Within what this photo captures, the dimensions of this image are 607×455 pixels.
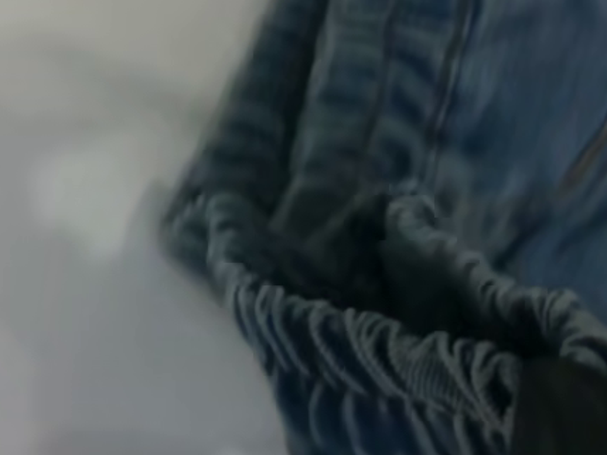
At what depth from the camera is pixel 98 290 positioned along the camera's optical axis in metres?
0.193

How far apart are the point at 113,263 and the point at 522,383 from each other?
0.108 m

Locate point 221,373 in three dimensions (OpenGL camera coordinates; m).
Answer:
(-0.019, -0.035, -0.204)

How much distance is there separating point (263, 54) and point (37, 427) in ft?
0.332

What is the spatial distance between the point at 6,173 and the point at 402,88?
0.318 feet

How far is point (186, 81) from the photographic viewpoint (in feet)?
0.671

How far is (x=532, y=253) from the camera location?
22.7 centimetres

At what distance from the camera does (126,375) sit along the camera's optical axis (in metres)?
0.194

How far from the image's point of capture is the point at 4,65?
18.7 cm

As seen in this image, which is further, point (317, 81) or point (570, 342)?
point (317, 81)

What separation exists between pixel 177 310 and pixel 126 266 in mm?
16

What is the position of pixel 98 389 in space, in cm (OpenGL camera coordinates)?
(-4.6, -3.6, -19.2)

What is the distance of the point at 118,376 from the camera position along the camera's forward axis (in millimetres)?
194

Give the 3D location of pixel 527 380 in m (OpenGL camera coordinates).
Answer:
(0.029, -0.020, -0.115)

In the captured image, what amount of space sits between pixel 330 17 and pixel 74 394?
0.109 m

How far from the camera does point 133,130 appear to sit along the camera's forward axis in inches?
7.81

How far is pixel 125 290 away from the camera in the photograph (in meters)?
0.195

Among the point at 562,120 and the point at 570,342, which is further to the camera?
the point at 562,120

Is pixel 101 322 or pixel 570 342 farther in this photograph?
pixel 101 322

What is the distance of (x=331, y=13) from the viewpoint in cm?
21.6

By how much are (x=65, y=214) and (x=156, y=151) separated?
0.026 m
